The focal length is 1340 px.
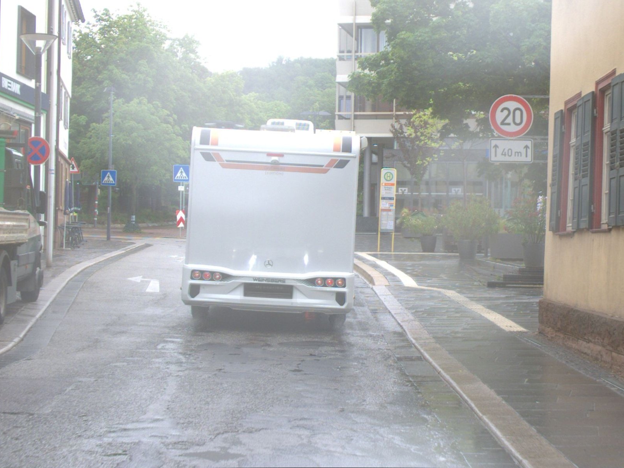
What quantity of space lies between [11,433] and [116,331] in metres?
7.77

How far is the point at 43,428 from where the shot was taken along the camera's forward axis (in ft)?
30.8

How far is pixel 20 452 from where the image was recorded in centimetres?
837

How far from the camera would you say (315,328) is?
56.8ft

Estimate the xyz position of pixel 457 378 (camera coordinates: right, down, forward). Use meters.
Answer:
(1.40, 1.38, 12.87)

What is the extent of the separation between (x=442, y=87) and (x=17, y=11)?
13986 mm

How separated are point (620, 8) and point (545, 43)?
23.1 feet

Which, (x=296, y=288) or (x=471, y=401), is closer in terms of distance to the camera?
(x=471, y=401)

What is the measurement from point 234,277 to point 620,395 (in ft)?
21.8

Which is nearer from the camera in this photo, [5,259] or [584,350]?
[584,350]

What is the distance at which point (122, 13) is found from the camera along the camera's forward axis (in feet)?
254

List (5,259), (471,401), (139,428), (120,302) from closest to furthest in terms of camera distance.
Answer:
(139,428)
(471,401)
(5,259)
(120,302)

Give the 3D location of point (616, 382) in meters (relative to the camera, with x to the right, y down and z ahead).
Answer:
(2.90, 1.41, 12.68)

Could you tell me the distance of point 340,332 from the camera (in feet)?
56.9

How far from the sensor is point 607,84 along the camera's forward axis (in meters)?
14.8

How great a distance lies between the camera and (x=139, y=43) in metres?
77.0

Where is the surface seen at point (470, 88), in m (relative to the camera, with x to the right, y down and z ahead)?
(3.23, -2.95, 27.25)

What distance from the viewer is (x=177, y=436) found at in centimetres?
907

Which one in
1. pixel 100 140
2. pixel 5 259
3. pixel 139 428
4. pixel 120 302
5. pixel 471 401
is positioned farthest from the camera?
pixel 100 140

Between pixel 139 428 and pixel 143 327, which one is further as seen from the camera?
pixel 143 327

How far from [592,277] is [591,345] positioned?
80 cm

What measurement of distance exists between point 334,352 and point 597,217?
336cm

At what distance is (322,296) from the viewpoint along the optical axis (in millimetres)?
17059
